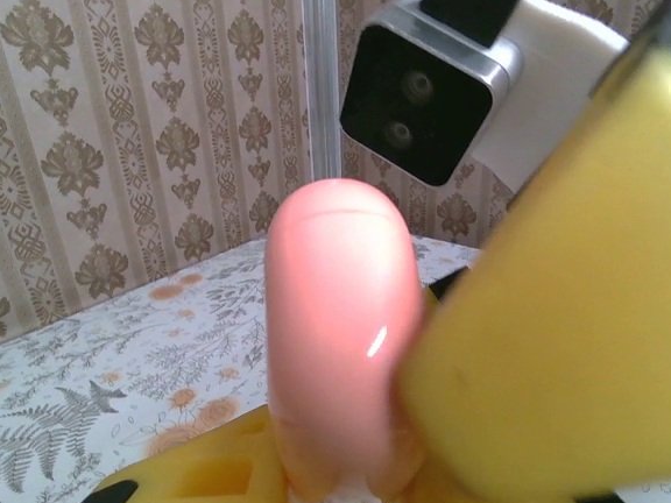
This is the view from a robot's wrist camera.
What distance separates the surface at <282, 57> from the camera? -> 73.9 centimeters.
How much is the distance from the surface at <211, 246> to the surface at <25, 389>? -> 34.3 centimeters.
What distance is the surface at <668, 349> from the camera at? -> 3.3 centimeters.
Can you tell how far the surface at <25, 389> is from the camera? -> 39.9 centimeters.
